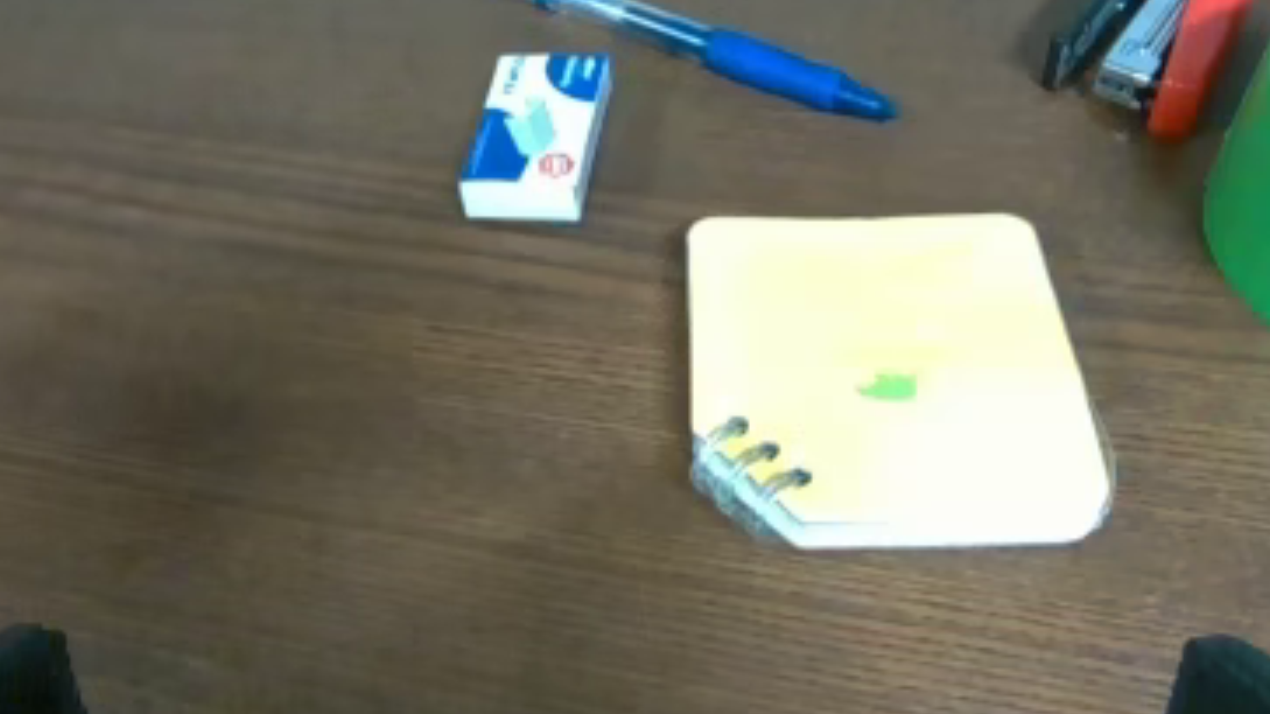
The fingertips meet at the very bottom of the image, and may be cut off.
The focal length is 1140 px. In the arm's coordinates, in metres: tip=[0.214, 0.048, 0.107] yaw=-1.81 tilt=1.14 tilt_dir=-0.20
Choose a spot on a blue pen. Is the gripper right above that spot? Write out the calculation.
Blue pen: pixel (743, 57)
Where the gripper would land: below the image
Offset right in the image: about 0.023 m
Offset up in the image: about 0.215 m
Image right, in the arm's axes = (cos(yaw), sin(yaw)) = (cos(-1.81), sin(-1.81)) = (-0.237, -0.972)
Image up, in the arm's axes = (-sin(yaw), cos(yaw)) = (0.972, -0.237)
Move = offset right * image right + offset up * image up = 0.023 * (-0.237, -0.972) + 0.215 * (0.972, -0.237) = (0.204, -0.073) m
New position = tip + move = (0.214, 0.048) + (0.204, -0.073) = (0.418, -0.025) m
Distance to move = sqrt(0.204^2 + (-0.073)^2) = 0.217 m
Lined up (within 0.02 m)? 0.217 >= 0.02, so no
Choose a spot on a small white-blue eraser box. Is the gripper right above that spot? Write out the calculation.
Small white-blue eraser box: pixel (523, 183)
Where the gripper would land: below the image
Offset right in the image: about -0.035 m
Offset up in the image: about 0.166 m
Image right, in the arm's axes = (cos(yaw), sin(yaw)) = (cos(-1.81), sin(-1.81)) = (-0.237, -0.972)
Image up, in the arm's axes = (-sin(yaw), cos(yaw)) = (0.972, -0.237)
Move = offset right * image right + offset up * image up = -0.035 * (-0.237, -0.972) + 0.166 * (0.972, -0.237) = (0.170, -0.005) m
New position = tip + move = (0.214, 0.048) + (0.170, -0.005) = (0.384, 0.043) m
Distance to move = sqrt(0.170^2 + (-0.005)^2) = 0.170 m
Lined up (within 0.02 m)? 0.170 >= 0.02, so no
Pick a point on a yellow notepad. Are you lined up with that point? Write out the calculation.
Yellow notepad: pixel (897, 428)
Where the gripper would land: below the image
Offset right in the image: about 0.047 m
Offset up in the image: about 0.092 m
Image right, in the arm's axes = (cos(yaw), sin(yaw)) = (cos(-1.81), sin(-1.81)) = (-0.237, -0.972)
Image up, in the arm's axes = (-sin(yaw), cos(yaw)) = (0.972, -0.237)
Move = offset right * image right + offset up * image up = 0.047 * (-0.237, -0.972) + 0.092 * (0.972, -0.237) = (0.078, -0.067) m
New position = tip + move = (0.214, 0.048) + (0.078, -0.067) = (0.292, -0.019) m
Distance to move = sqrt(0.078^2 + (-0.067)^2) = 0.103 m
Lined up (within 0.02 m)? 0.103 >= 0.02, so no
